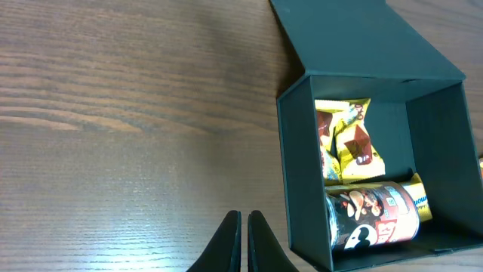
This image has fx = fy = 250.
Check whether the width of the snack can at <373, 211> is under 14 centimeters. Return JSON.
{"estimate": true}
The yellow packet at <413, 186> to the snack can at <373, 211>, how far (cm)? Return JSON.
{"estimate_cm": 10.9}
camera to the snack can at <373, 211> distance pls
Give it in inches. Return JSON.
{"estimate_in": 9.2}
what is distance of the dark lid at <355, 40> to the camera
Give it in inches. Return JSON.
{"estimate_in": 11.3}
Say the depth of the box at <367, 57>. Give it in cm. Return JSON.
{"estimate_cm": 26.8}
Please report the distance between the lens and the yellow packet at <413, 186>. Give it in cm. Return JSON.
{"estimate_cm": 30.1}
